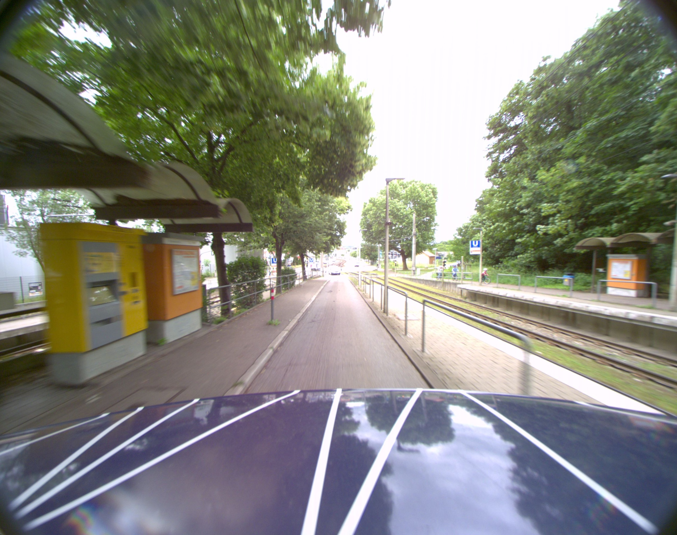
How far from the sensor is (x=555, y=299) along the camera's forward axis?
40.1ft

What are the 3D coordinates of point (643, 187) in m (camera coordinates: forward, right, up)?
(9.50, 12.14, 3.28)

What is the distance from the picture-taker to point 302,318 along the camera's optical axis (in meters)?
7.68

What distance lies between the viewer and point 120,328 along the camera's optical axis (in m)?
3.37

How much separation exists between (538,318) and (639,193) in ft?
20.7

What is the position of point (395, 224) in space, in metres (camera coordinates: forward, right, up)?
(47.93, 11.17, 9.14)

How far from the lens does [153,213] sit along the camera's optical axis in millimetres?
3559

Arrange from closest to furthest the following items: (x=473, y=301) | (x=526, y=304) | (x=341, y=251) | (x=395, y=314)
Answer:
(x=395, y=314), (x=526, y=304), (x=473, y=301), (x=341, y=251)

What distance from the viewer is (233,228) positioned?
510cm

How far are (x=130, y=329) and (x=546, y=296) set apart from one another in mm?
17790

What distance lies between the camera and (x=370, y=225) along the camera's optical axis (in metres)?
56.7

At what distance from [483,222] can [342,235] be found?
15.1 metres

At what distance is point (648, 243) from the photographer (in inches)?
360

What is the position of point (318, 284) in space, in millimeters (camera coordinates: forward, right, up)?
(20127, -1785, -1219)

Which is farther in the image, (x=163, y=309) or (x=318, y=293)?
(x=318, y=293)

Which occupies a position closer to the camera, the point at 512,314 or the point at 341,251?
the point at 512,314

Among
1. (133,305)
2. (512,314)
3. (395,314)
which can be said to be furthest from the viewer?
(512,314)

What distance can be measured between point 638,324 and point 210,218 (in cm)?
1183

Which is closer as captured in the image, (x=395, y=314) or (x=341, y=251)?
(x=395, y=314)

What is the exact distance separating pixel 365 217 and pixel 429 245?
15.7 meters

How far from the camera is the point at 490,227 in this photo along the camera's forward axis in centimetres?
2060

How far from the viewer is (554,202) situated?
1459cm

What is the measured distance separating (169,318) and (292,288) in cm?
1315
